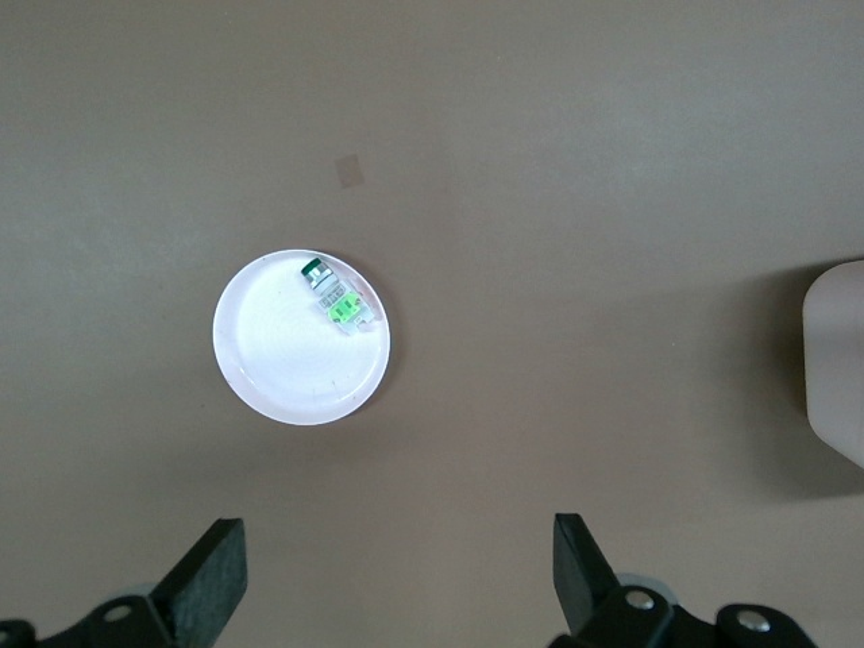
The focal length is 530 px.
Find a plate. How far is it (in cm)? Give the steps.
Pixel: (301, 371)
Edges: (213, 337), (389, 337)
Size in the image = 389 - 213 = 176 px
True size ≈ 18.4 cm
Distance from the camera = focal length × true size / size in the image = 530 × 18.4 / 176 = 55.4 cm
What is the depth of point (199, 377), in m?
0.567
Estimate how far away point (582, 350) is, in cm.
54.8
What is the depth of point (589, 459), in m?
0.568
